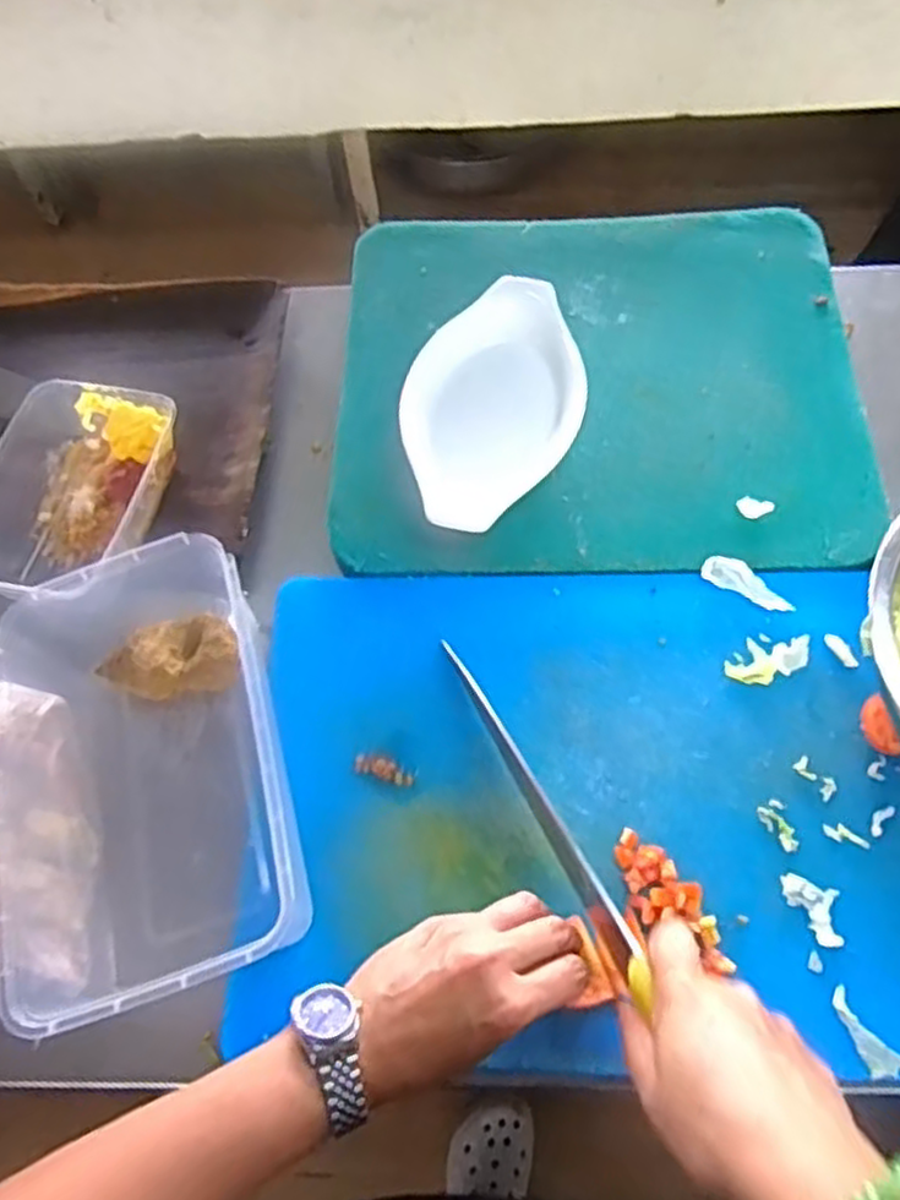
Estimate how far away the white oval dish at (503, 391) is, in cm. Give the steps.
Edges: (493, 283), (491, 528)
Physical span ≈ 18.3 cm
Apparent span = √((493 − 491)² + (528 − 283)²) = 245 px
Focal length ≈ 860 px
Depth = focal length × physical span ÷ apparent span = 860 × 18.3 ÷ 245 = 64.2 cm
